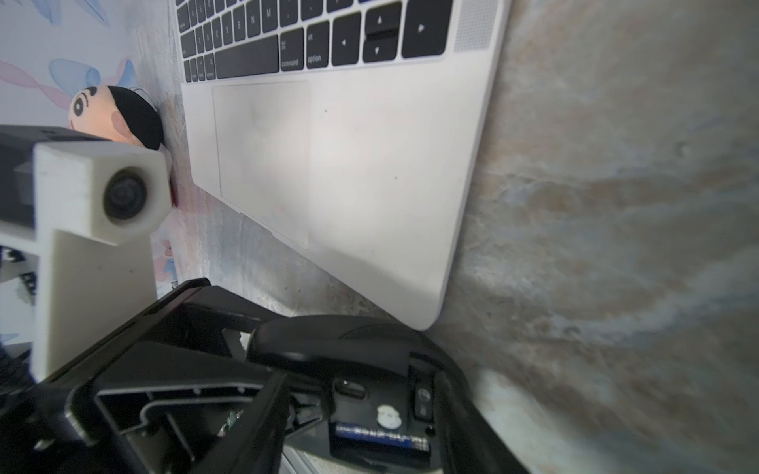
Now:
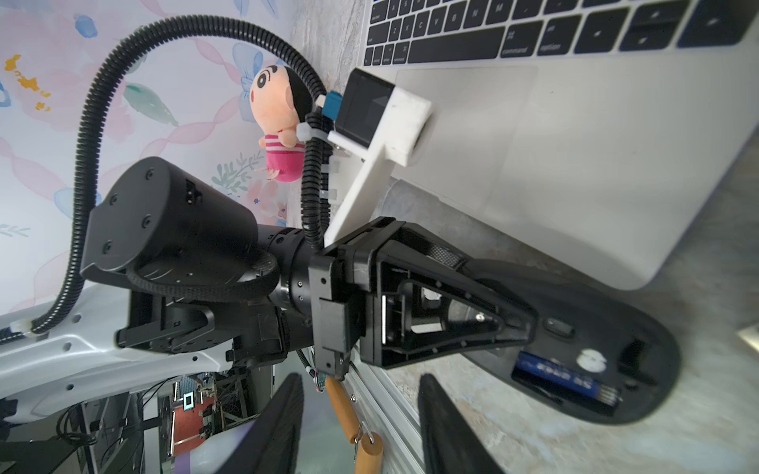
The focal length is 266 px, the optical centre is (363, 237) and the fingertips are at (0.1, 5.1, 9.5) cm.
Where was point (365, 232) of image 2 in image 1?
[122, 332]
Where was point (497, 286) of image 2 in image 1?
[281, 360]
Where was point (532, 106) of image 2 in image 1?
[315, 126]
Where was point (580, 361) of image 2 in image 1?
[380, 420]
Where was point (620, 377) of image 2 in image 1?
[420, 426]
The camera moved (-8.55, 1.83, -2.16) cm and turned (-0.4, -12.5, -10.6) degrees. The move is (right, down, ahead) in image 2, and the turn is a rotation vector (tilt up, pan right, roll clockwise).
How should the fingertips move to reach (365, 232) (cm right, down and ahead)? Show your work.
Same point in image 1: (122, 332)
Lens distortion: small
With the camera's turn undone = (122, 332) rotated by (0.4, 12.5, 10.6) degrees = (201, 282)
Parallax in x = 201 − 365 = -164 px
Pixels from centre = 201 − 363 = -162 px
Depth = (focal length × move right − pixels from centre × move ahead) ÷ parallax = (266 × (-8.55) − (-162) × (-2.16)) ÷ (-164) = (-2274.3 − 349.92) ÷ (-164) = -2624.22 ÷ (-164) = 16.0 cm
Right of the camera = (x − centre x) × depth ÷ focal length = (365 − 363) × 16.0 ÷ 266 = 0.1 cm
Down from the camera = (y − centre y) × depth ÷ focal length = (232 − 237) × 16.0 ÷ 266 = -0.3 cm
From the fingertips = (right, down, depth) − fingertips = (0.1, -0.3, 16.0) − (0.1, 5.1, 9.5) = (0.0, -5.4, 6.5) cm
Between the fingers? no
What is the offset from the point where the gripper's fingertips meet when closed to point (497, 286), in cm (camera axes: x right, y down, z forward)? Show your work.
Same point in image 1: (281, 360)
Lens distortion: small
With the camera's turn undone = (281, 360) rotated by (0.4, 12.5, 10.6) degrees = (322, 341)
Parallax in x = 322 − 497 = -175 px
Pixels from centre = 322 − 363 = -41 px
Depth = (focal length × move right − pixels from centre × move ahead) ÷ parallax = (266 × (-8.55) − (-41) × (-2.16)) ÷ (-175) = (-2274.3 − 88.56) ÷ (-175) = -2362.86 ÷ (-175) = 13.5 cm
Right of the camera ≈ 6.9 cm
Down from the camera ≈ 2.3 cm
From the fingertips = (right, down, depth) − fingertips = (6.9, 2.3, 13.5) − (0.1, 5.1, 9.5) = (6.8, -2.8, 4.0) cm
Between the fingers? no
